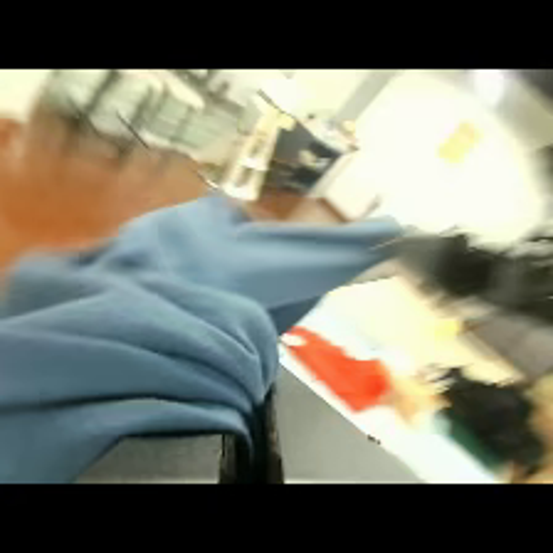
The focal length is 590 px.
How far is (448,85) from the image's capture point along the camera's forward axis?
389.9cm

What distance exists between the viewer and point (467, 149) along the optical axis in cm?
387.9

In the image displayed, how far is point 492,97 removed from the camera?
3.837m
